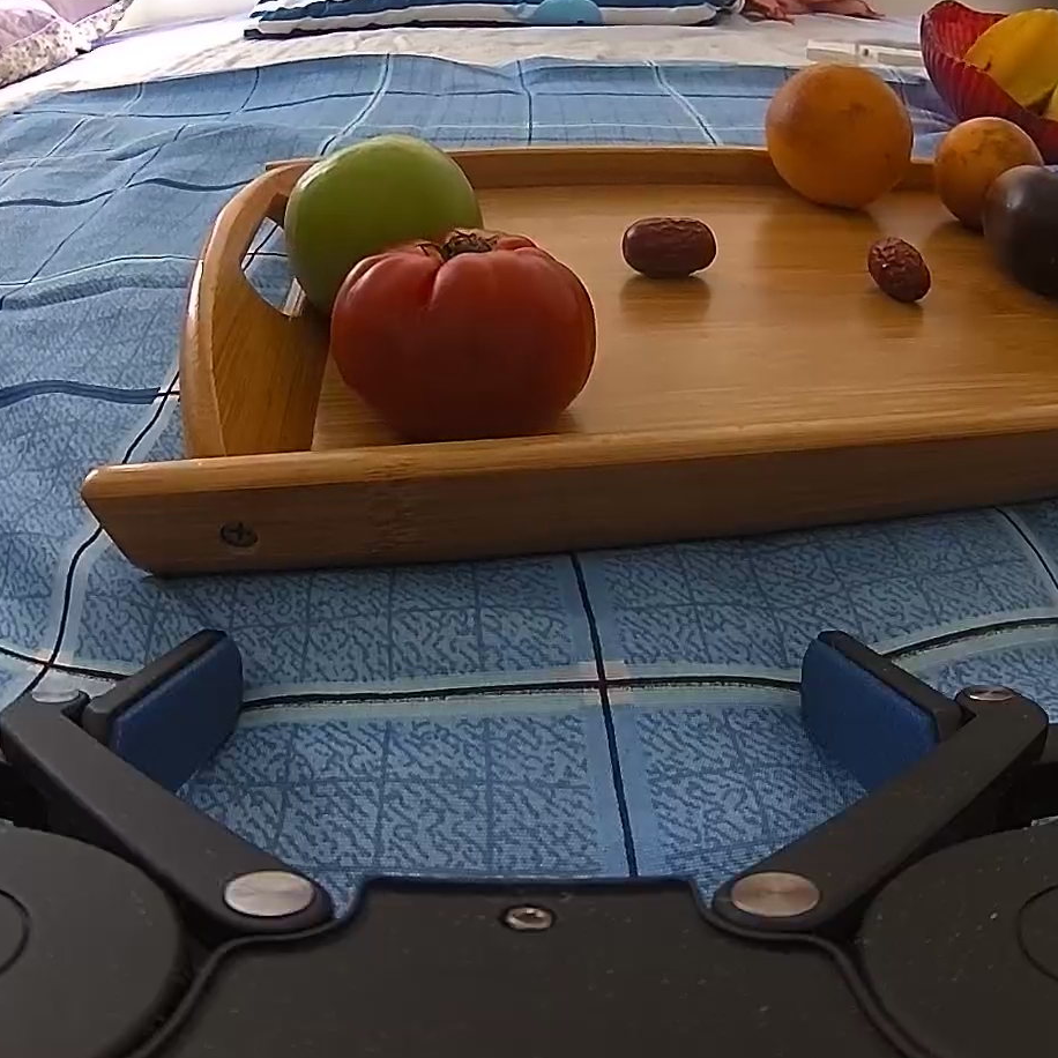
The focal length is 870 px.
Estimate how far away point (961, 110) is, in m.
0.55
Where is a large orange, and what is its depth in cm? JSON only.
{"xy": [835, 127], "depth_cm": 33.2}
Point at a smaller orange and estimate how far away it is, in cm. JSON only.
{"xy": [977, 148], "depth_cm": 32.8}
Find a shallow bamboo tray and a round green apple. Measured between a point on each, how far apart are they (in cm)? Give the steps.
Shallow bamboo tray: pixel (772, 393), depth ≈ 22.5 cm
Round green apple: pixel (373, 195), depth ≈ 22.9 cm
Difference in the image plane ≈ 12.1 cm
Depth difference = 22.9 - 22.5 = 0.4 cm
Straight-line distance = √(difference in the image plane² + depth difference²) = √(12.1² + 0.4²) = 12.1 cm
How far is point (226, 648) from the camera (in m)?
0.13
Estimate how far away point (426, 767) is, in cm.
13.0
